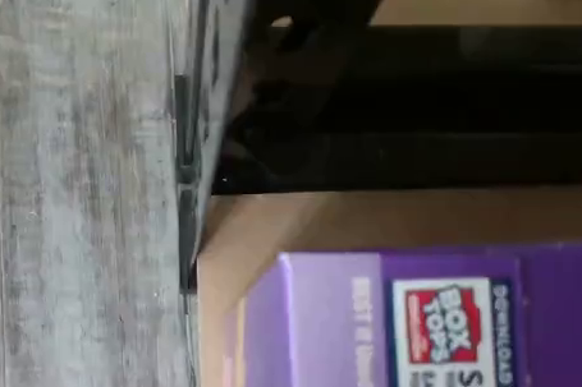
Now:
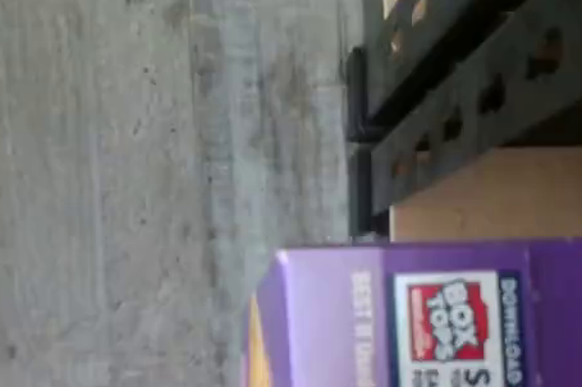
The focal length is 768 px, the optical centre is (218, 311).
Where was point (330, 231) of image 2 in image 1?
[158, 287]
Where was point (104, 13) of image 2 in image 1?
out of view
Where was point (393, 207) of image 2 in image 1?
[199, 259]
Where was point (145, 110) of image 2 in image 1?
out of view
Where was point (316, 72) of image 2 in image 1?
[141, 104]
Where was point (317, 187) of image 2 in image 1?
[143, 235]
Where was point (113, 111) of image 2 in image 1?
out of view
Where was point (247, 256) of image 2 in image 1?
[57, 317]
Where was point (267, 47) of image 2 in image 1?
[84, 75]
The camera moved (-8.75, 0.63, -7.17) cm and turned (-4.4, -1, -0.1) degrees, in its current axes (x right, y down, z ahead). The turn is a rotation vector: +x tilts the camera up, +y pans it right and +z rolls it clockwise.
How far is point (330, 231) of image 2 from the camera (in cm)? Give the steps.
Same point in image 1: (158, 287)
Lens distortion: small
Corrected for the turn = (158, 287) rotated by (4.4, 1, 0.1) degrees = (171, 228)
Disparity in x = 171 - 330 = -159 px
Pixels from centre = 171 - 218 = -47 px
Depth = (focal length × move right - pixels from centre × move ahead) / disparity = (768 × (-8.75) - (-47) × (-7.17)) / (-159) = (-6720 - 336.99) / (-159) = -7056.99 / (-159) = 44.4 cm
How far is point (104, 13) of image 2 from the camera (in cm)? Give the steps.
Same point in image 1: out of view, so can't triangulate
Depth ≈ 43.7 cm
